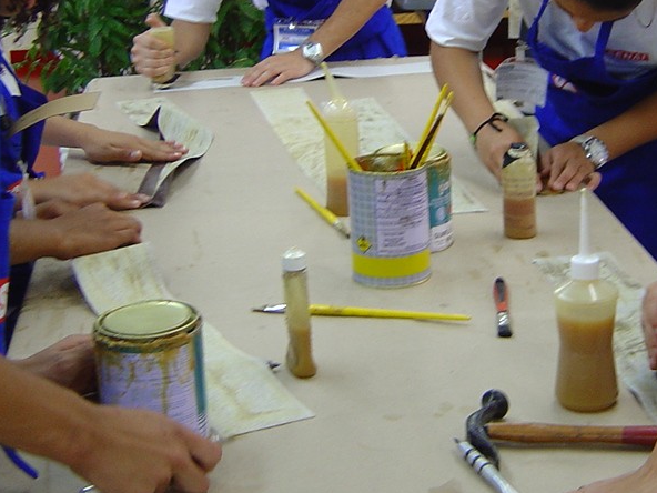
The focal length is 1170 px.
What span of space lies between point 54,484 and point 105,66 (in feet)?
12.1

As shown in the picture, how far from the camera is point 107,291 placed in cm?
185

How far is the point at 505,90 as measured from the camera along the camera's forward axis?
244 cm

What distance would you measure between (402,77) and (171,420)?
1.99m

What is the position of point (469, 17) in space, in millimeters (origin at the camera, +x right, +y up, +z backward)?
(315, 513, -2586)

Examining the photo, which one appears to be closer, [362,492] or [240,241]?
[362,492]

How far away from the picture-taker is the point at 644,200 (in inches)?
103

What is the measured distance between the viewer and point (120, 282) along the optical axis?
187 centimetres

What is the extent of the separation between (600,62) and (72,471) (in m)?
1.60

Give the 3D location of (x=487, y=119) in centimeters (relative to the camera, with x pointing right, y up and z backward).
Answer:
(33, 26, -242)

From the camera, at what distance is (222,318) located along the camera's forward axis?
5.64ft

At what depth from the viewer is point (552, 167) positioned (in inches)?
86.1

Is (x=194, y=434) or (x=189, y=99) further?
(x=189, y=99)

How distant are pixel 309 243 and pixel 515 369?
23.0 inches

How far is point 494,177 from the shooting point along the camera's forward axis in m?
2.28

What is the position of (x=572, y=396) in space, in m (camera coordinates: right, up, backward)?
(0.29, -0.18, -1.38)

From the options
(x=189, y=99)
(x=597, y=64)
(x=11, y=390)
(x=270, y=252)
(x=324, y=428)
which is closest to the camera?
(x=11, y=390)

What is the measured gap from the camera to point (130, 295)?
1.82 metres

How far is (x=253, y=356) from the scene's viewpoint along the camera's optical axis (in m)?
1.58

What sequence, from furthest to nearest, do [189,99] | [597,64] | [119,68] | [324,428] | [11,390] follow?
[119,68]
[189,99]
[597,64]
[324,428]
[11,390]

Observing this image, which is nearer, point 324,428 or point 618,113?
point 324,428

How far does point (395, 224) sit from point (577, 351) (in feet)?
1.45

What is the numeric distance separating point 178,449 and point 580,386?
1.53ft
